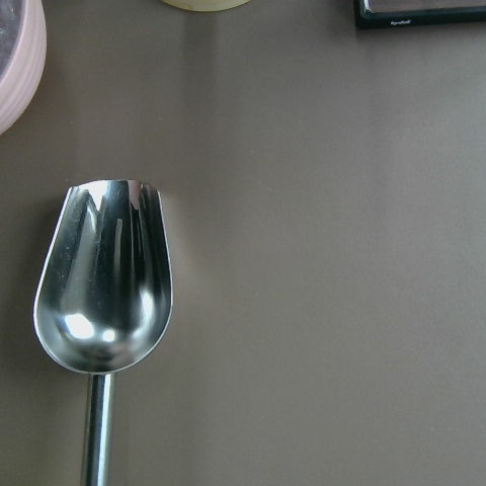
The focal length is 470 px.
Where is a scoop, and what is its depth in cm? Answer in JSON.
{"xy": [106, 293], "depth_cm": 35.3}
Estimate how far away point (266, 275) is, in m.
0.38
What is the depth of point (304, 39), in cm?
38.8
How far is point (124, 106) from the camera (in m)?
0.38
